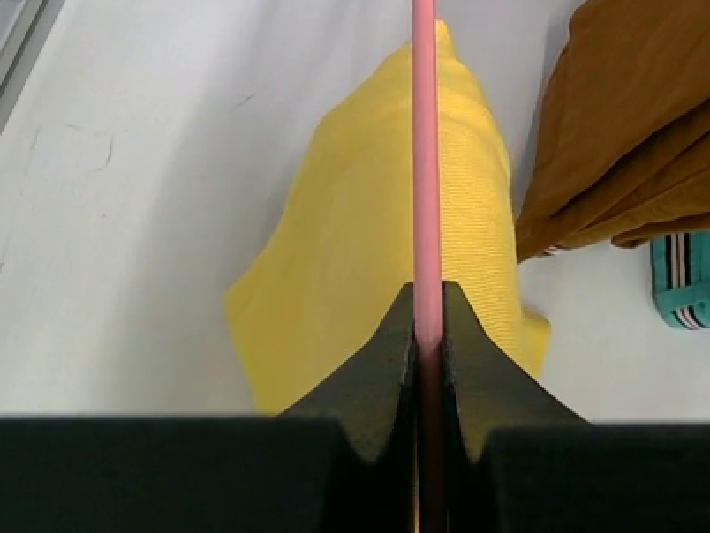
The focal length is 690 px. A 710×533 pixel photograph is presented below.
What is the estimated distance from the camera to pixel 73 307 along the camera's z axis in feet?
1.32

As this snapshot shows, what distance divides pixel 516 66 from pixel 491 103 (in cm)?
3.8

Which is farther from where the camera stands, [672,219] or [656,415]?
[656,415]

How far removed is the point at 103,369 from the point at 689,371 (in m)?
0.36

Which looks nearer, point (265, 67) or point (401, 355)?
point (401, 355)

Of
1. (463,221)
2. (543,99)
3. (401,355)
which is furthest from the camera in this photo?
(543,99)

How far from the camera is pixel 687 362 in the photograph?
44.6 cm

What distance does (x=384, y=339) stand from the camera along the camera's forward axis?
0.361ft

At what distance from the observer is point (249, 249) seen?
423 mm

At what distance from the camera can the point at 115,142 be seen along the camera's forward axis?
42.8 centimetres

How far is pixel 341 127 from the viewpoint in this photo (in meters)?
0.25

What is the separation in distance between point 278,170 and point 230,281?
0.250 feet

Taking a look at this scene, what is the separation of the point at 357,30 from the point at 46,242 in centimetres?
23.7

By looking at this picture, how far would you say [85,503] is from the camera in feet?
0.11

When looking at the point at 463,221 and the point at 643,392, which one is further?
the point at 643,392

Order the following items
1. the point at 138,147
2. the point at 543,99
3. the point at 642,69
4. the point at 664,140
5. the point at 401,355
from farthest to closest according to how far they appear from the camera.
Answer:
the point at 543,99 > the point at 138,147 > the point at 642,69 > the point at 664,140 > the point at 401,355

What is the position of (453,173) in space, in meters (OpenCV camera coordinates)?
(0.032, -0.030, 0.223)

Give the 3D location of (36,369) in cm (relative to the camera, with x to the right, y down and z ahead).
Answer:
(-16.7, 5.4, 39.1)

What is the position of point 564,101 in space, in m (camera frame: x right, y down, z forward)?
(0.141, -0.112, 0.448)

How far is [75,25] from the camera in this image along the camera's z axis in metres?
0.44

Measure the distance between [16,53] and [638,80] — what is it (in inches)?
14.04

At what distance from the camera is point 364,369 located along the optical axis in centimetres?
9.8
